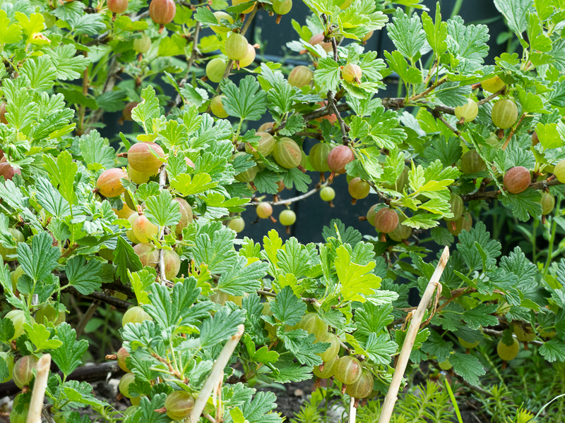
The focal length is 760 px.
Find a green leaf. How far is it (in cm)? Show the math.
Pixel: (62, 173)
Endpoints: (57, 156), (72, 204)
Span in the image = sqrt((72 - 57)^2 + (204 - 156)^2) = 50 px
Physical span: about 2.9 cm
Distance from the camera = focal length * physical span / span in the image = 760 * 2.9 / 50 = 44.1 cm
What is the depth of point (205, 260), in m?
0.439
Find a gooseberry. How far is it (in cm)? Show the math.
Pixel: (145, 156)
Endpoints: (128, 155), (164, 156)
Span in the image = sqrt((164 - 128)^2 + (156 - 155)^2) = 36 px
Physical span: about 2.2 cm
Distance from the camera = focal length * physical span / span in the image = 760 * 2.2 / 36 = 46.4 cm
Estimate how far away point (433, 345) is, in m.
0.600
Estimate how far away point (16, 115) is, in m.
0.506
